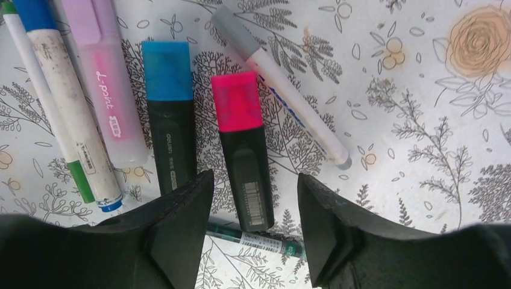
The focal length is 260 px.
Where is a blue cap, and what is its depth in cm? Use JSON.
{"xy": [167, 70], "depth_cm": 14.3}
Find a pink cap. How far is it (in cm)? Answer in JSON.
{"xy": [235, 87], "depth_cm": 14.5}
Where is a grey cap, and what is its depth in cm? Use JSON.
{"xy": [238, 37], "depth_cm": 14.8}
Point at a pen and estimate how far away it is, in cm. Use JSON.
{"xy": [79, 111], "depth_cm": 15.2}
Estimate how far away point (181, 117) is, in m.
0.151
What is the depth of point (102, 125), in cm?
15.4
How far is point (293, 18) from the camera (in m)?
0.150
